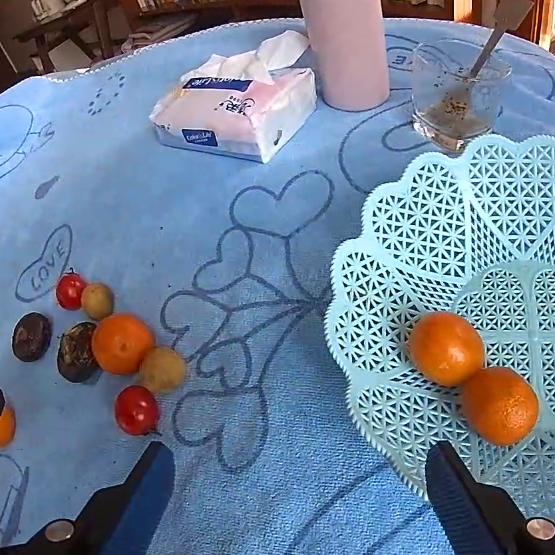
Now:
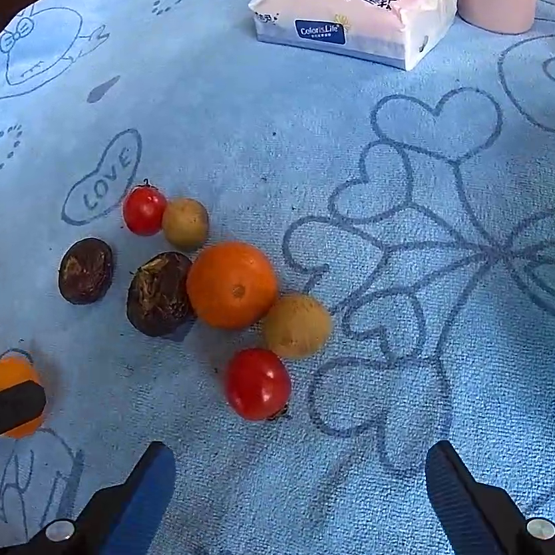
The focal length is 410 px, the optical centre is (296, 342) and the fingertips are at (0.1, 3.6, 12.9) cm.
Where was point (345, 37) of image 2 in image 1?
[217, 141]
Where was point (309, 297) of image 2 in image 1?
[174, 350]
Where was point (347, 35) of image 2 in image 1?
[218, 139]
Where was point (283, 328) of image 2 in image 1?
[150, 370]
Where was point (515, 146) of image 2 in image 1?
[340, 214]
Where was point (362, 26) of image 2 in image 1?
[226, 132]
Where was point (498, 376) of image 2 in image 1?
[305, 396]
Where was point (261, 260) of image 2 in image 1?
[140, 324]
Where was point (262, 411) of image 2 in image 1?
[138, 429]
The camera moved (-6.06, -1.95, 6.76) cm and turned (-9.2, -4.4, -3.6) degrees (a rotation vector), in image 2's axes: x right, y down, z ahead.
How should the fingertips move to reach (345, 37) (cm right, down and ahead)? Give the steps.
Match in image 1: (217, 141)
Lens distortion: too large to triangulate
Estimated depth ≈ 20.4 cm
Right of the camera ≈ 3.1 cm
Down from the camera ≈ -19.2 cm
Offset = (right, down, depth) - fingertips = (3.1, -19.2, 20.4) - (0.1, 3.6, 12.9) = (3.0, -22.8, 7.5) cm
Between the fingers? no
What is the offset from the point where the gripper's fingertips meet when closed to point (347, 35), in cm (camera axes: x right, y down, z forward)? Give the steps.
Match in image 1: (218, 139)
Lens distortion: too large to triangulate
Estimated depth ≈ 20.1 cm
Right of the camera ≈ 3.2 cm
Down from the camera ≈ -19.1 cm
Offset = (right, down, depth) - fingertips = (3.2, -19.1, 20.1) - (0.1, 3.6, 12.9) = (3.1, -22.7, 7.2) cm
Between the fingers? no
